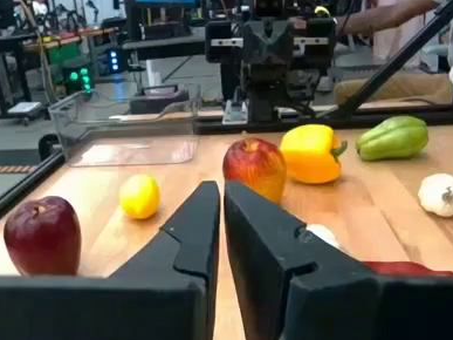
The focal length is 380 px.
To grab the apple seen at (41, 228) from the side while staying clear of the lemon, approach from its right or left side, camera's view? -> Left
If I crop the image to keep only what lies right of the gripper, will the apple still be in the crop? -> No
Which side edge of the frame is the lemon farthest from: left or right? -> Right
